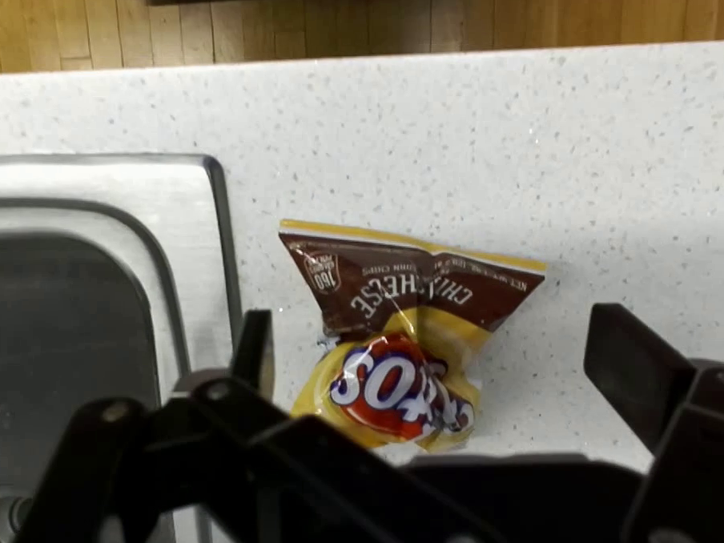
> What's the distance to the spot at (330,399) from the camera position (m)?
Around 0.270 m.
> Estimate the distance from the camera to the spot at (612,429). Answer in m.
Around 0.337 m.
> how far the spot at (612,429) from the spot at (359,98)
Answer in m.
Around 0.228 m.
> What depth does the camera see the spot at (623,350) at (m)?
Around 0.146 m.
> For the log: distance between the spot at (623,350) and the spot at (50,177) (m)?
Around 0.266 m.
